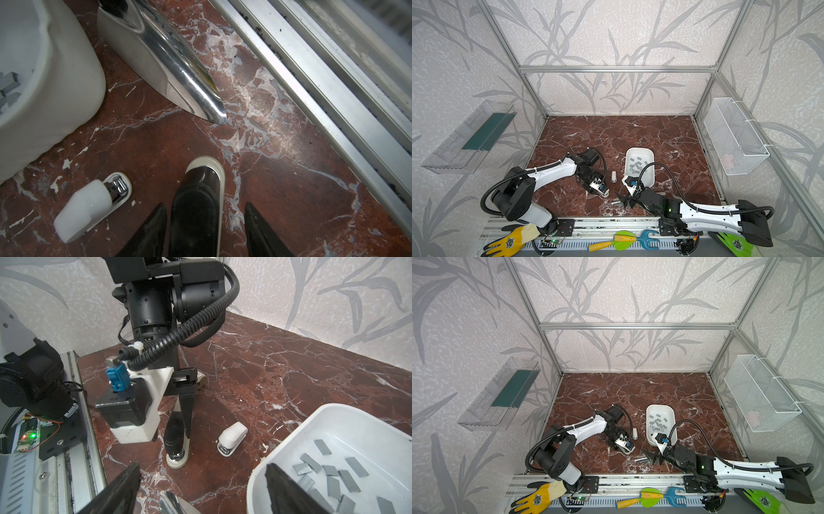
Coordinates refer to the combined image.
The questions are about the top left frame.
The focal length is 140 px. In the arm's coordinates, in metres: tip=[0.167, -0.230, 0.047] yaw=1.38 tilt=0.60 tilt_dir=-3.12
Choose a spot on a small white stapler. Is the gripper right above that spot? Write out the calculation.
Small white stapler: pixel (89, 204)
Where the gripper would land: (204, 211)
Offset right in the picture ≈ -0.086 m
Offset up in the picture ≈ 0.000 m
Picture right, in the arm's axes = (cos(yaw), sin(yaw)) = (cos(1.38), sin(1.38)) = (0.190, 0.982)
Picture up, in the arm's axes = (-sin(yaw), cos(yaw)) = (-0.982, 0.190)
Move = offset right × picture right + offset up × picture up = -0.086 × (0.190, 0.982) + 0.000 × (-0.982, 0.190) = (-0.016, -0.084) m
Target = tip + move = (0.167, -0.230) + (-0.016, -0.084) = (0.151, -0.314) m
Distance to move = √((-0.016)² + (-0.084)²) = 0.086 m
Lined up (within 0.02 m)? 0.086 ≥ 0.02, so no
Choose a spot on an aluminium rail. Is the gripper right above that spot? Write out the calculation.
Aluminium rail: pixel (312, 77)
Where the gripper would land: (204, 211)
Offset right in the picture ≈ 0.098 m
Offset up in the picture ≈ 0.099 m
Picture right, in the arm's axes = (cos(yaw), sin(yaw)) = (cos(1.38), sin(1.38)) = (0.190, 0.982)
Picture up, in the arm's axes = (-sin(yaw), cos(yaw)) = (-0.982, 0.190)
Move = offset right × picture right + offset up × picture up = 0.098 × (0.190, 0.982) + 0.099 × (-0.982, 0.190) = (-0.079, 0.115) m
Target = tip + move = (0.167, -0.230) + (-0.079, 0.115) = (0.088, -0.115) m
Distance to move = √((-0.079)² + 0.115²) = 0.140 m
Lined up (within 0.02 m)? 0.140 ≥ 0.02, so no
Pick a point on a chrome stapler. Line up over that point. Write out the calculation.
Chrome stapler: pixel (166, 55)
Where the gripper would land: (204, 211)
Offset right in the picture ≈ -0.039 m
Offset up in the picture ≈ 0.120 m
Picture right, in the arm's axes = (cos(yaw), sin(yaw)) = (cos(1.38), sin(1.38)) = (0.190, 0.982)
Picture up, in the arm's axes = (-sin(yaw), cos(yaw)) = (-0.982, 0.190)
Move = offset right × picture right + offset up × picture up = -0.039 × (0.190, 0.982) + 0.120 × (-0.982, 0.190) = (-0.125, -0.015) m
Target = tip + move = (0.167, -0.230) + (-0.125, -0.015) = (0.042, -0.245) m
Distance to move = √((-0.125)² + (-0.015)²) = 0.126 m
Lined up before moving (within 0.02 m)? 0.126 ≥ 0.02, so no
